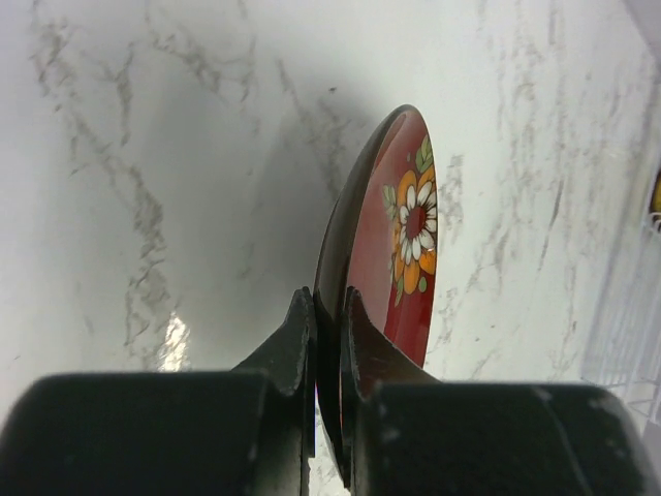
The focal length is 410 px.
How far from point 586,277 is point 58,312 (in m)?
0.470

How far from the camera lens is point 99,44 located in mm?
144

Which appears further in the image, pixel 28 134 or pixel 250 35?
pixel 250 35

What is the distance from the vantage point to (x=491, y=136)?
0.292 metres

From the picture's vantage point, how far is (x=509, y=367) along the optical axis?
36.3 cm

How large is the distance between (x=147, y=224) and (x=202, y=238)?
0.078 feet

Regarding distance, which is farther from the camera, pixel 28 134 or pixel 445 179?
pixel 445 179

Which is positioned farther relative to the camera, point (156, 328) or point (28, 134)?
point (156, 328)

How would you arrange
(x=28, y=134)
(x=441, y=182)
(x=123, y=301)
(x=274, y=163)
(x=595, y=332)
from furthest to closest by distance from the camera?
(x=595, y=332) > (x=441, y=182) > (x=274, y=163) > (x=123, y=301) > (x=28, y=134)

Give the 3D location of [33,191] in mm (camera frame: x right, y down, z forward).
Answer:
(-105, -20, 139)

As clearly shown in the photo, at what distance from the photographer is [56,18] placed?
136 millimetres

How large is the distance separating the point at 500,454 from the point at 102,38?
0.175 meters

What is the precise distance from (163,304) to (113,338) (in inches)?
0.90

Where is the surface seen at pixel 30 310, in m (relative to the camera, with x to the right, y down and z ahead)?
(-0.110, 0.022, 0.144)

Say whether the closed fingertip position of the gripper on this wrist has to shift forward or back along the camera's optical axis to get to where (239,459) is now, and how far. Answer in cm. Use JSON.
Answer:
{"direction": "back", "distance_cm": 11.1}

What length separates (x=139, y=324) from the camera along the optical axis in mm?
167

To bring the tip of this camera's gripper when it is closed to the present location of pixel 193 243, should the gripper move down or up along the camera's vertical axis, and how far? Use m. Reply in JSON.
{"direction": "up", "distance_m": 0.021}

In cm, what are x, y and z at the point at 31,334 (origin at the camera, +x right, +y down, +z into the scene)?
(-11.1, 3.1, 14.5)

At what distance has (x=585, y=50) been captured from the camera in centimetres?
35.6

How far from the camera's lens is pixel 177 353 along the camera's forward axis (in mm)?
179

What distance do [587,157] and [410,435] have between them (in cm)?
44.1

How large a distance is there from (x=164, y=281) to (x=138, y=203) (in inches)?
1.35

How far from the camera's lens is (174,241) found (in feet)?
0.559

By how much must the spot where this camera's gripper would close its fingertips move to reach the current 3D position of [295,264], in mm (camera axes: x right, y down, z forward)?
(-19, -11, 59)

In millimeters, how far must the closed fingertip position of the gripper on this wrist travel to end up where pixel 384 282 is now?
59

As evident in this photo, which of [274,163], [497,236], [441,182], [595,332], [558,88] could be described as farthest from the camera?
[595,332]

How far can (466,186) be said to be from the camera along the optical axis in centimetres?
28.4
